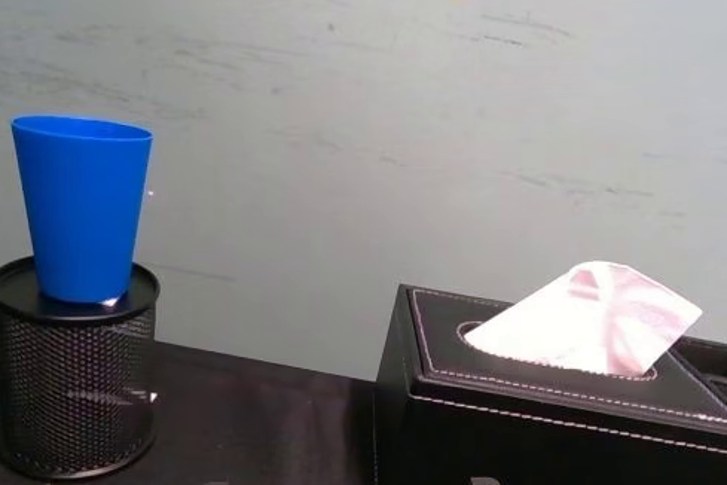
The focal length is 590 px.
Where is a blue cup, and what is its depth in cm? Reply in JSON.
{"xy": [81, 167], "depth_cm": 25.3}
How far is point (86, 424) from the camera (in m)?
0.297
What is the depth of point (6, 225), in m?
0.727
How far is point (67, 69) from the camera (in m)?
0.641
